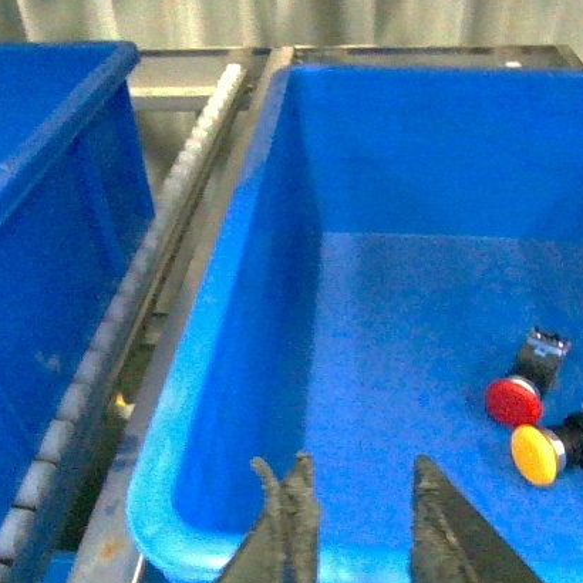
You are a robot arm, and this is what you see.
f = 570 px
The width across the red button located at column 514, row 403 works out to 3.7 centimeters.
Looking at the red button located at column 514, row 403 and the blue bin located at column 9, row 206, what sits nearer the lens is the blue bin.
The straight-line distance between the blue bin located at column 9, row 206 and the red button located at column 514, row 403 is 33.1 centimeters.
